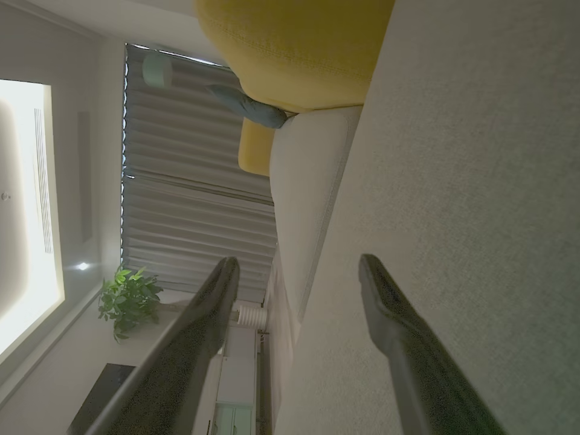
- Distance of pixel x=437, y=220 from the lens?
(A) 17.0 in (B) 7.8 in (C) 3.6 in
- B
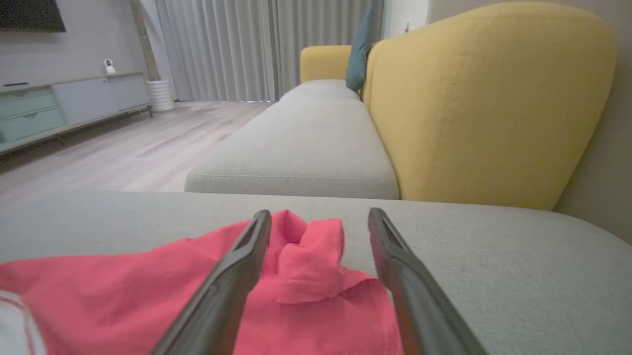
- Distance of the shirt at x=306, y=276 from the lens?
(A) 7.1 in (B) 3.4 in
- A
